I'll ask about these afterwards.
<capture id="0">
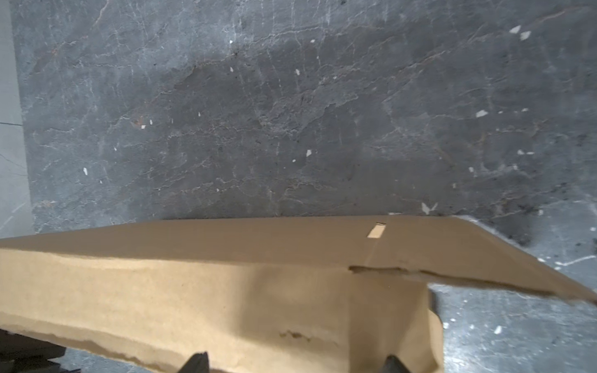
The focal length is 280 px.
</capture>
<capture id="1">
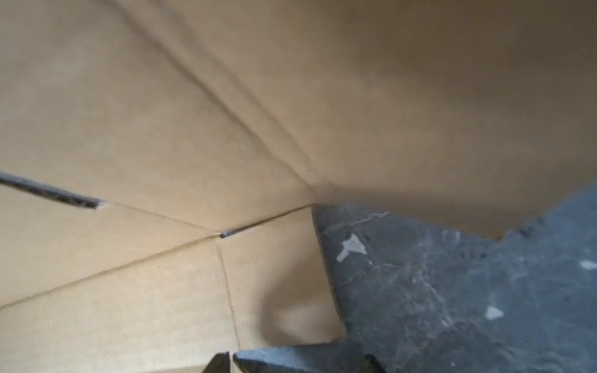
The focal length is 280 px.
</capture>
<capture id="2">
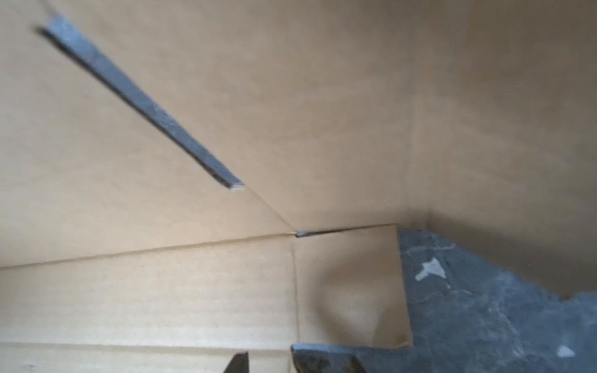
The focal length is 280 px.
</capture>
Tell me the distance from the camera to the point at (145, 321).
roughly 0.139 meters

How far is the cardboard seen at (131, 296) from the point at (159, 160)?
roughly 0.112 meters

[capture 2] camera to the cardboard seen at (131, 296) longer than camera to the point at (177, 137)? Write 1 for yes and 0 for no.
1

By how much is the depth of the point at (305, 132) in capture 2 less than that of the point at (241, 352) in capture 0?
0.043 meters

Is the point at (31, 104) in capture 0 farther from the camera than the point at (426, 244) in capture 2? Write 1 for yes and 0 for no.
1

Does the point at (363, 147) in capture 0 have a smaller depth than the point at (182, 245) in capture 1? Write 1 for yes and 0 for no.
0

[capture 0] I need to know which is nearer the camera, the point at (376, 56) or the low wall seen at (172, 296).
the low wall seen at (172, 296)

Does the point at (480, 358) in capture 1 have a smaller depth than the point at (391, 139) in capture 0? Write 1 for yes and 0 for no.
1

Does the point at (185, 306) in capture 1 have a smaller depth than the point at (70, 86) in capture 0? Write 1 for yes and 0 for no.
1

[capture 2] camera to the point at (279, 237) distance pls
roughly 0.121 meters

